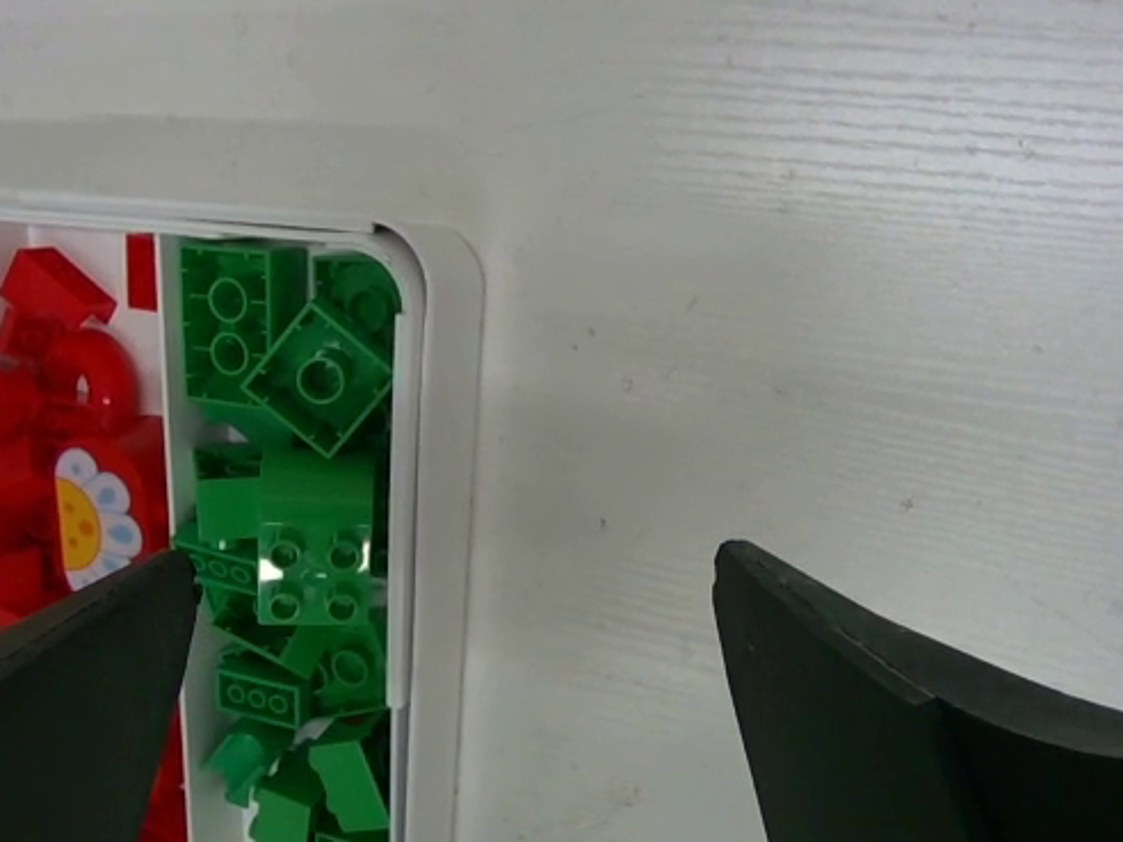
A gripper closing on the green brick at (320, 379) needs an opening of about 3.3 centimetres.
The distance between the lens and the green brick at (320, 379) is 25.4 centimetres.
